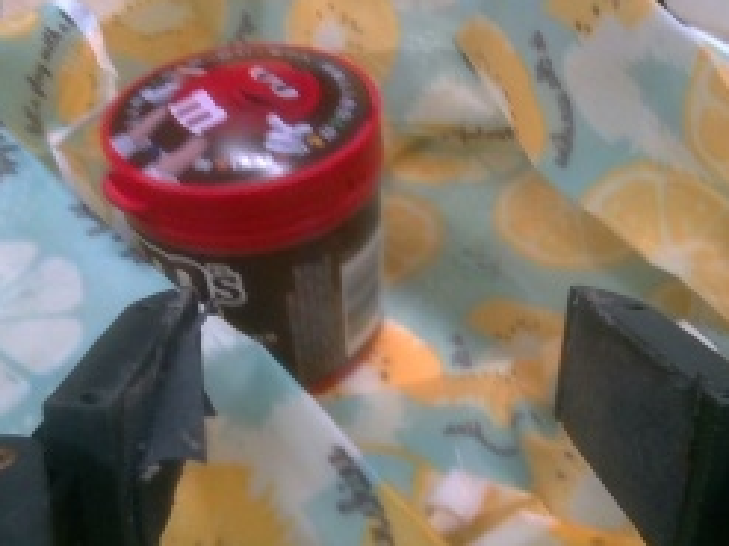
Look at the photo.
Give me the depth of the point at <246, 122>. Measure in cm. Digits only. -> 14
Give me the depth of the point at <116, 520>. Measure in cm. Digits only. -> 6
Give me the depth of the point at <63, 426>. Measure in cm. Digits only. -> 6
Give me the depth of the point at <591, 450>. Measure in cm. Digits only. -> 10
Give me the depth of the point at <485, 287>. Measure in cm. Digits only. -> 20
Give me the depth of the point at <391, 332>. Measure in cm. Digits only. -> 19
